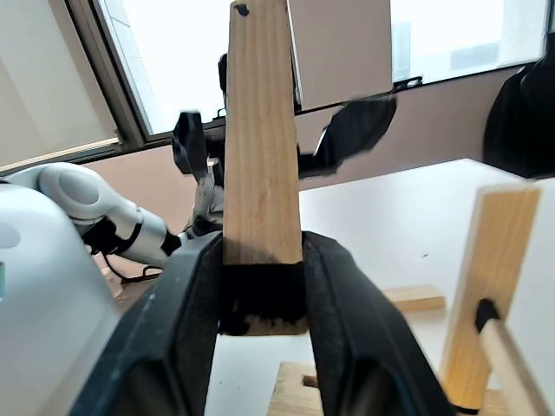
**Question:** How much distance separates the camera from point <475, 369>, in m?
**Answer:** 0.234m

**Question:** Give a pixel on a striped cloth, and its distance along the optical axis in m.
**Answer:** Not found

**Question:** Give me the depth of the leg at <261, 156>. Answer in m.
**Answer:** 0.104m

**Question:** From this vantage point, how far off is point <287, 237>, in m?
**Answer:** 0.092m

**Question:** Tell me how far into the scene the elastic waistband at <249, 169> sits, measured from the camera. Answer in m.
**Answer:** Elastic waistband not visible

